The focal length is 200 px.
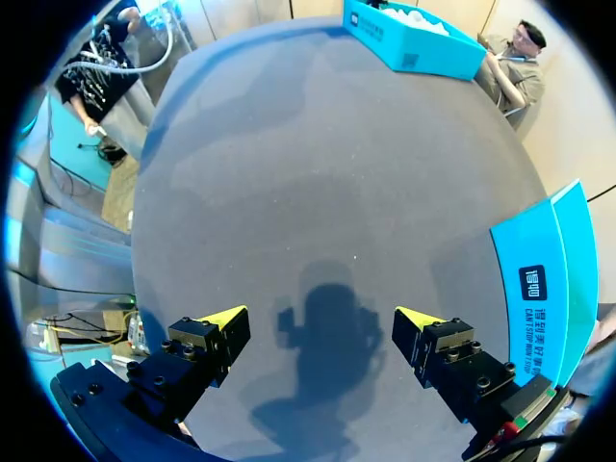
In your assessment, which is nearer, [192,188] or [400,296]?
[400,296]

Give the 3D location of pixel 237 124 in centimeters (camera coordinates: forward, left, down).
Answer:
(31.2, 15.7, -20.9)

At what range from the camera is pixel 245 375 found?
8.79 inches

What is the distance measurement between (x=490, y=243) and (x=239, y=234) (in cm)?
39.9

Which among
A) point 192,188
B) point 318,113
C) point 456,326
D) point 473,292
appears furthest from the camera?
point 318,113

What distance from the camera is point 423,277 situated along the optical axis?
248 mm

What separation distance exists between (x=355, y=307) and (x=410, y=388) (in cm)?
16.0

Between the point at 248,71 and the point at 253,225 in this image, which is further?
the point at 248,71

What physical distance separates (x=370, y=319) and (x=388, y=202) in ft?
0.524

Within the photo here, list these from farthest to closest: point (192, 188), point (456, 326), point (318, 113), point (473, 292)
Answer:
point (318, 113)
point (192, 188)
point (473, 292)
point (456, 326)

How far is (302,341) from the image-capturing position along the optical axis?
9.26 inches

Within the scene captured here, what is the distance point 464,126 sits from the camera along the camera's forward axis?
1.000 ft

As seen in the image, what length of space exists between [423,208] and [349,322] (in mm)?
190

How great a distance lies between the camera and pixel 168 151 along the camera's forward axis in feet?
1.016

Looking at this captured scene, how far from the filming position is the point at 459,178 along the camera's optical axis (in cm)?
27.8

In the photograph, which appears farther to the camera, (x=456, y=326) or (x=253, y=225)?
(x=253, y=225)

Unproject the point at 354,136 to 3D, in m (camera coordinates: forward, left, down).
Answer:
(0.297, -0.054, -0.163)

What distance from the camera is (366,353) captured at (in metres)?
0.229

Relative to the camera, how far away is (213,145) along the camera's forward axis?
11.97 inches

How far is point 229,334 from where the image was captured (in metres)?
0.085

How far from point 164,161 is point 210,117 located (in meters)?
0.133

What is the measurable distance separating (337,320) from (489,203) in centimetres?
32.8

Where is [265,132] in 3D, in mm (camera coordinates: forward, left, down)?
(304, 96, -179)
